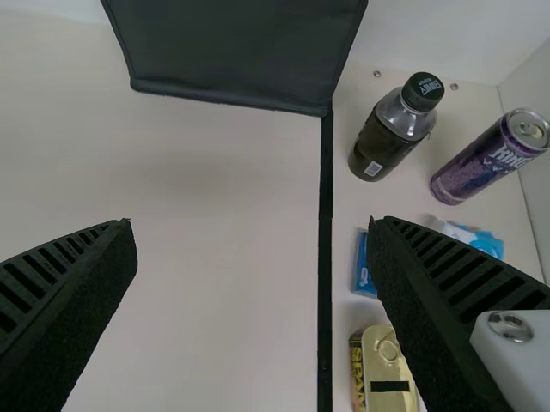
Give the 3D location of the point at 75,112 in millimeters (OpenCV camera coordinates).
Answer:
(-284, -132, 474)

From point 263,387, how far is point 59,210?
12.79 inches

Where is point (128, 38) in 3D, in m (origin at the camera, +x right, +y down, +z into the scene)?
(-0.188, -0.214, 0.426)

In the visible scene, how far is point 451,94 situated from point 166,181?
509mm

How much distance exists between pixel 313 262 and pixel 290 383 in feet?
0.472

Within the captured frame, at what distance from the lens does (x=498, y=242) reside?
43.9 cm

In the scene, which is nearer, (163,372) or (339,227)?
(163,372)

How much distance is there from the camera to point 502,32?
525 millimetres

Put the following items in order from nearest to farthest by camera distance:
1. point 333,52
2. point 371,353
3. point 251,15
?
point 371,353
point 251,15
point 333,52

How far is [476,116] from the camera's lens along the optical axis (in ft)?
1.917

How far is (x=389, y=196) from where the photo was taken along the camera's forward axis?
0.494 m

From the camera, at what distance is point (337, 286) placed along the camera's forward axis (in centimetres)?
42.9

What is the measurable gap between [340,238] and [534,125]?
25.4 centimetres

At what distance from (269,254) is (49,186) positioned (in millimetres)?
294

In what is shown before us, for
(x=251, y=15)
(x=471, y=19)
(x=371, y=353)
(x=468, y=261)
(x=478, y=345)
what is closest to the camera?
(x=478, y=345)

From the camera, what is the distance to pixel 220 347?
38.2cm

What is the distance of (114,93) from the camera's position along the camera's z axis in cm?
49.6

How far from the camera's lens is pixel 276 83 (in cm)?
48.2

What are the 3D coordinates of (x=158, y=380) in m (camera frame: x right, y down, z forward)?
(-0.126, 0.189, 0.361)

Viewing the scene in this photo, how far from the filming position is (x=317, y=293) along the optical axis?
0.422 m

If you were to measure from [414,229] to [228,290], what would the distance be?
1.100 feet

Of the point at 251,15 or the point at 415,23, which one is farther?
the point at 415,23

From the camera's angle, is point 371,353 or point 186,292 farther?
point 186,292
